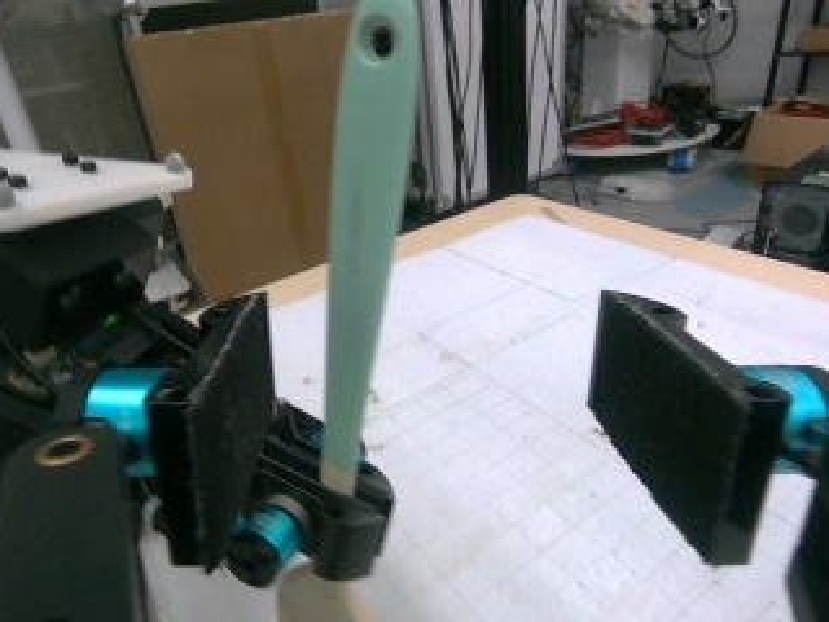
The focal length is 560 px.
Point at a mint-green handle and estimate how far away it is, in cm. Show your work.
Position in the image: (374, 136)
Edges: (331, 243), (393, 248)
Size in the image = √((393 - 331)² + (248 - 243)²) = 62 px
True size ≈ 1.2 cm
Distance = focal length × true size / size in the image = 560 × 1.2 / 62 = 10.8 cm
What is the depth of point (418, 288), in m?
0.546
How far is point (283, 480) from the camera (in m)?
0.152
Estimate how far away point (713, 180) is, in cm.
242.3
